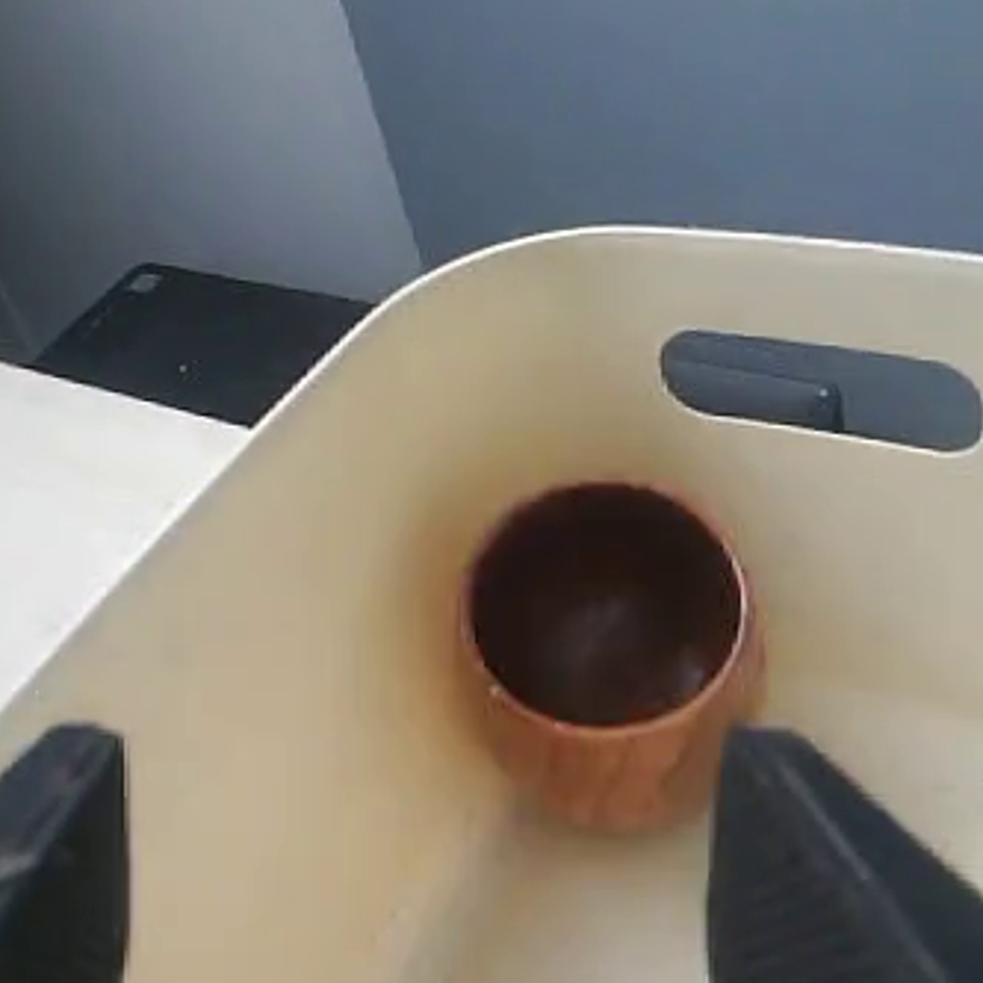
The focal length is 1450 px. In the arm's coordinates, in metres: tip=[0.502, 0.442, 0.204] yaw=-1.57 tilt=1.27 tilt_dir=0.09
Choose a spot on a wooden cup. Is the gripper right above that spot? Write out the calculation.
Wooden cup: pixel (612, 650)
Where the gripper would land: below the picture
Error right in the picture ≈ 0.002 m
Error up in the picture ≈ 0.192 m
Picture right, in the arm's axes = (cos(yaw), sin(yaw)) = (cos(-1.57), sin(-1.57)) = (0.001, -1.000)
Picture up, in the arm's axes = (-sin(yaw), cos(yaw)) = (1.000, 0.001)
Move = error right × picture right + error up × picture up = 0.002 × (0.001, -1.000) + 0.192 × (1.000, 0.001) = (0.192, -0.002) m
Goal = tip + move = (0.502, 0.442) + (0.192, -0.002) = (0.694, 0.440) m
Length of the move = √(0.192² + (-0.002)²) = 0.192 m
Lined up (within 0.02 m)? 0.192 ≥ 0.02, so no
